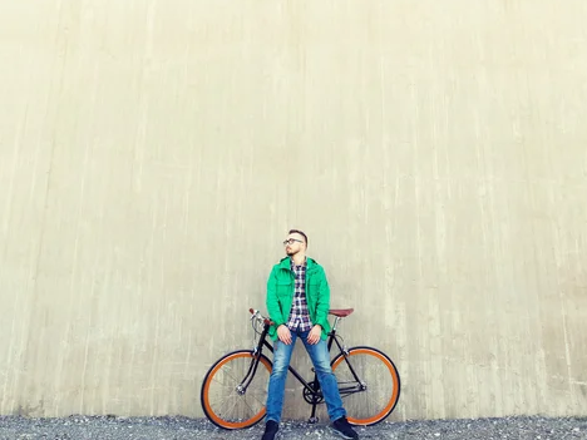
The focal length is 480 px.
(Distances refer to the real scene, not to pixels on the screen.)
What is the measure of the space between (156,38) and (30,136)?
153 centimetres

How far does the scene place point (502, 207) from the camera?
450cm

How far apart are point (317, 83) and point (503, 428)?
3431mm

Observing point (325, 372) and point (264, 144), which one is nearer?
point (325, 372)

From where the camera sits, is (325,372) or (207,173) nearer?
(325,372)

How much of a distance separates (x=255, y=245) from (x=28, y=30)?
3.19m

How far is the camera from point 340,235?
14.3ft

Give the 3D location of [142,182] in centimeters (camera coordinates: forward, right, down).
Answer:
(448, -140, -35)

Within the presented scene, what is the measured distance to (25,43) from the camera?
483 cm

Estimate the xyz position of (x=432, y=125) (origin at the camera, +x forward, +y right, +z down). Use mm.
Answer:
(4694, 1345, -913)

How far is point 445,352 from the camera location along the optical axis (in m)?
4.16

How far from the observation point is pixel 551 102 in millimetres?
4775

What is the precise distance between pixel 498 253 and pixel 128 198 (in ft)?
11.2

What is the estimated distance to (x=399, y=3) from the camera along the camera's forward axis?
5010 mm

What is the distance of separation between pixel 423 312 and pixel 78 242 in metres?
3.12

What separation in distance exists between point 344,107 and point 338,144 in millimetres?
402

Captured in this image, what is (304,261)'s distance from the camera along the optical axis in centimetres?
382

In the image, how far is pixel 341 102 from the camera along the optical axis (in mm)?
4714

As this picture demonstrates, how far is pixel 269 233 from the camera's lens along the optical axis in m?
4.36

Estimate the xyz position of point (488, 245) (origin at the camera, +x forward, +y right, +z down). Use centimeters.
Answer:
(441, 178, 23)

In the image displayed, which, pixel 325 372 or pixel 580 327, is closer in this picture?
pixel 325 372
